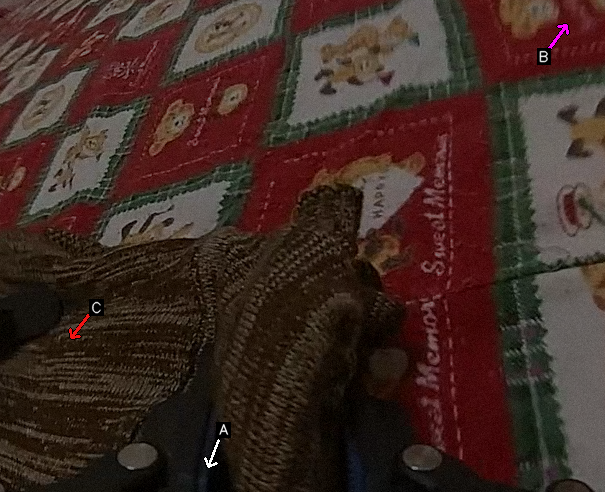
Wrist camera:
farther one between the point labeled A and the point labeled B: point labeled B
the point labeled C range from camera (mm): 162
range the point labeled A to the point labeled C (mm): 105
